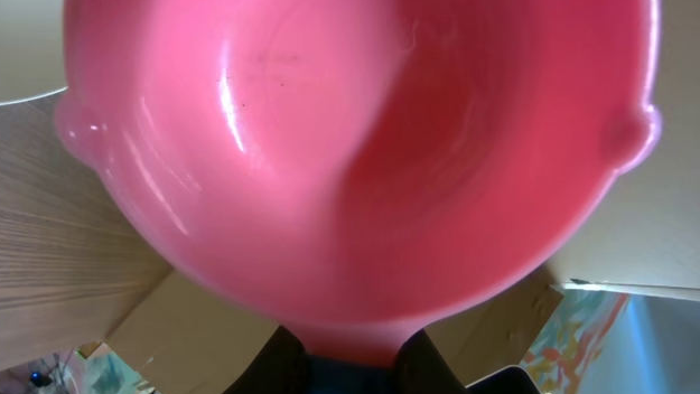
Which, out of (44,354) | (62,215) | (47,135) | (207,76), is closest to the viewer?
(207,76)

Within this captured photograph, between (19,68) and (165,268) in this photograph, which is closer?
(19,68)

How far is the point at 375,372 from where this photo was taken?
0.07 m

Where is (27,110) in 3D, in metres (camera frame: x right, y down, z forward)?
(-0.261, -0.070, 0.293)

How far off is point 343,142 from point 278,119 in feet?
0.05

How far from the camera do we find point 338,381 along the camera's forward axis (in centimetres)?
7.2

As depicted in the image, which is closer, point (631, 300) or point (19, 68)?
point (19, 68)

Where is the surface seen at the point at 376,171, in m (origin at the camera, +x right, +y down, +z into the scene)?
(0.006, -0.006, 0.082)

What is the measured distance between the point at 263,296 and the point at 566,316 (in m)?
3.52

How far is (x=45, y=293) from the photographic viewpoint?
492 millimetres

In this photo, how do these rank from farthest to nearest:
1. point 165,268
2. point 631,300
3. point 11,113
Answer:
1. point 631,300
2. point 165,268
3. point 11,113

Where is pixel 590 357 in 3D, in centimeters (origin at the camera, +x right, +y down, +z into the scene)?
(193.9, 129.3, 287.6)

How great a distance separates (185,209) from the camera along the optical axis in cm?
7.9

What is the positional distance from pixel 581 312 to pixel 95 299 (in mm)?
3397

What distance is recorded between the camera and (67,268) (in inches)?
19.33

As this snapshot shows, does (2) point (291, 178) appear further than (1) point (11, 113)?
No

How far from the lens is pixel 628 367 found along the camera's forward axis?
2.87 meters

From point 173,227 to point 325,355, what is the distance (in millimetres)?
42

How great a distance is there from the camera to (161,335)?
2.643ft

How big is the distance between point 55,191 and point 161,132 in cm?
40.1

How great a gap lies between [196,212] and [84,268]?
1.905 feet

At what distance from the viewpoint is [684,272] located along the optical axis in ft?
1.95

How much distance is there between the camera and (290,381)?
6.6 cm
